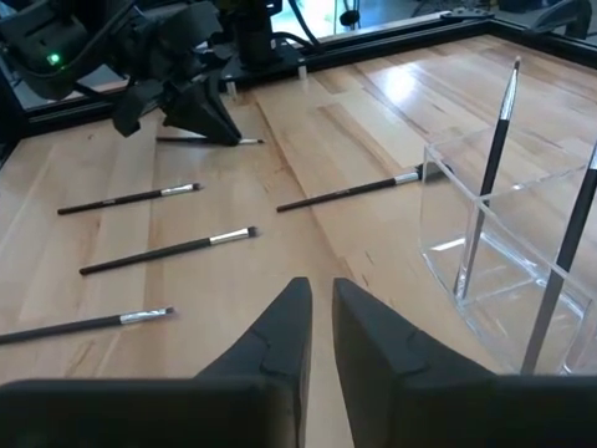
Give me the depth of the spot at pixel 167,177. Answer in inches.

The camera is separated from the spot at pixel 167,177 by 16.2 inches.

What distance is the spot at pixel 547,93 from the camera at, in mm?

Along the camera's viewing axis, the spot at pixel 547,93 is 453 millimetres out.

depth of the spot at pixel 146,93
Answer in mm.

The range from the camera to the spot at pixel 146,93 is 363 millimetres.

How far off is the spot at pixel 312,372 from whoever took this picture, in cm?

The distance between the lens and the spot at pixel 312,372 is 22.1 centimetres.

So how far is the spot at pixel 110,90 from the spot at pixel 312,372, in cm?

A straight line from the spot at pixel 110,90 to the spot at pixel 312,372 would be 56.8 centimetres long.

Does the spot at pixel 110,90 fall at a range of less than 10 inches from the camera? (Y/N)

N

